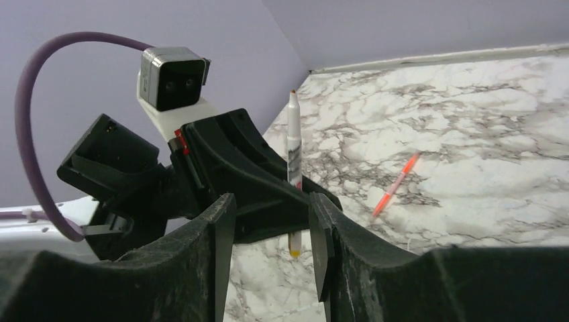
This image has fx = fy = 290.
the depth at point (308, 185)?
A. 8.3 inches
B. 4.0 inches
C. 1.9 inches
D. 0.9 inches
A
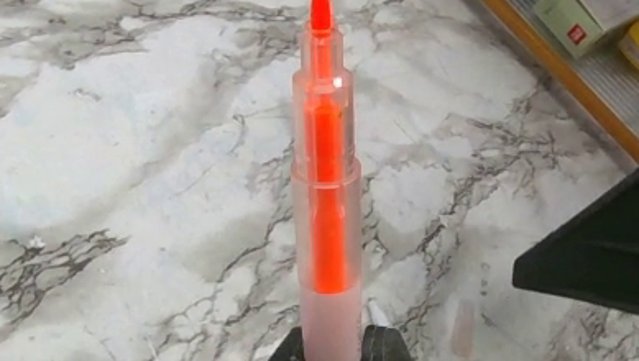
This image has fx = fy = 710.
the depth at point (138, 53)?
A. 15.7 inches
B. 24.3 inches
A
